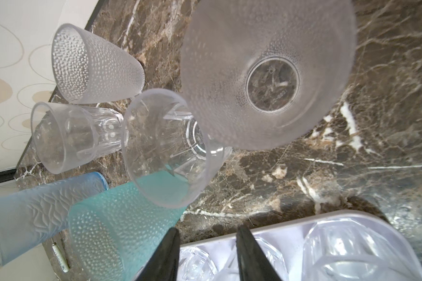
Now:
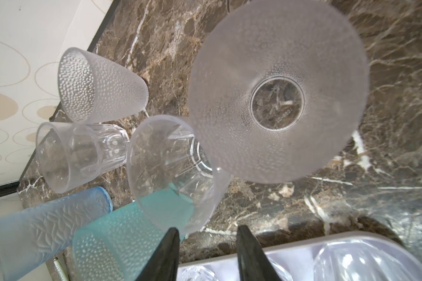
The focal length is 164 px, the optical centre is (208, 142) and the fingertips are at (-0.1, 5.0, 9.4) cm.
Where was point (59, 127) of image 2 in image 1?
[55, 107]
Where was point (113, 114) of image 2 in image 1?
[108, 95]
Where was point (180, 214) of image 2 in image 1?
[175, 191]
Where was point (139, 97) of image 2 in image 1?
[135, 79]
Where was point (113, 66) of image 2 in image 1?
[108, 45]
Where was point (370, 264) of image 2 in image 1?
[356, 240]
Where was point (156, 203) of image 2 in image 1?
[151, 182]
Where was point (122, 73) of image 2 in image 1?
[118, 53]
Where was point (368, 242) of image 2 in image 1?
[356, 220]
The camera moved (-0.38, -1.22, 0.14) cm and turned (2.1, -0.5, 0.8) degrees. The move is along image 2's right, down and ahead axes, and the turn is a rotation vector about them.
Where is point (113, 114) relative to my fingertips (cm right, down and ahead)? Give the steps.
In image 1: (108, 95)
Lens distortion: small, but non-square pixels can throw off triangulation
Depth by eye ~ 19.8 cm
Right of the camera ~ -11.6 cm
Down from the camera ~ -3.2 cm
From the fingertips = (right, down, depth) - fingertips = (-11.6, -3.2, 19.8) - (-0.1, 5.0, 9.4) = (-11.5, -8.2, 10.4) cm
Would the fingertips close on that exact spot? no
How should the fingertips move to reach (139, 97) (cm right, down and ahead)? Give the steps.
In image 1: (135, 79)
Lens distortion: small, but non-square pixels can throw off triangulation
Depth by eye ~ 21.6 cm
Right of the camera ~ -9.2 cm
Down from the camera ~ -5.5 cm
From the fingertips = (right, down, depth) - fingertips = (-9.2, -5.5, 21.6) - (-0.1, 5.0, 9.4) = (-9.1, -10.5, 12.2) cm
Would the fingertips close on that exact spot? no
